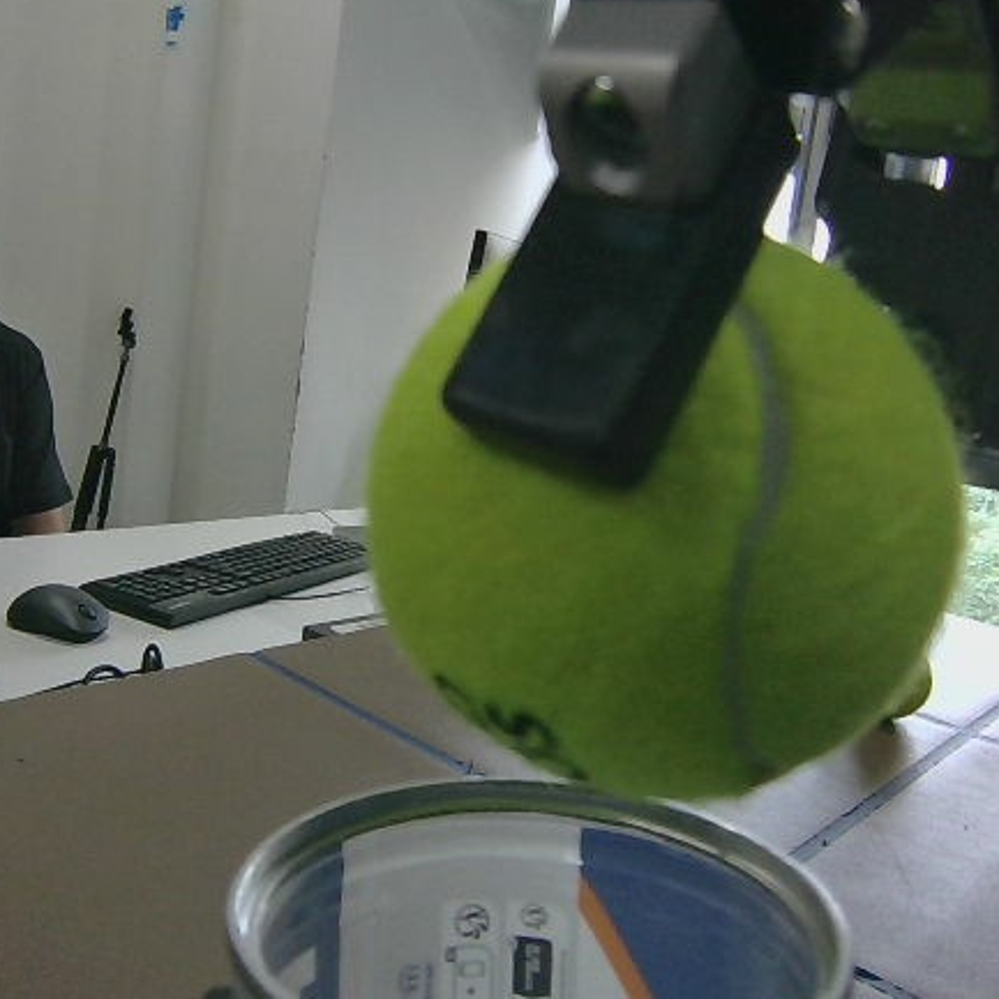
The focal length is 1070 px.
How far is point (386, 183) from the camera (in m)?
2.552
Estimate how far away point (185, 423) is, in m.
2.682
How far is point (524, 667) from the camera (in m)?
0.111
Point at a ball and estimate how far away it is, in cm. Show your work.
Position in the image: (690, 631)
Edges: (375, 561), (961, 494)
Apparent size = √((961 − 375)² + (561 − 494)²) = 590 px
Actual size ≈ 6.1 cm
Distance from the camera = focal length × actual size / apparent size = 1070 × 6.1 / 590 = 11.1 cm
